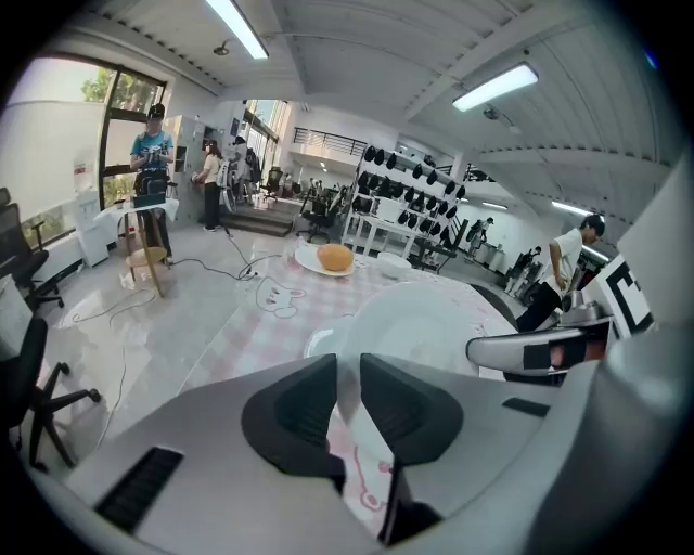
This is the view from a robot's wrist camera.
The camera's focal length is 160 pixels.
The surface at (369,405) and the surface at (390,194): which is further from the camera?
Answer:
the surface at (390,194)
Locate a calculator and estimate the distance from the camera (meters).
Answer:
can't see any calculator
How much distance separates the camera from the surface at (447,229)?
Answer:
2.90 meters
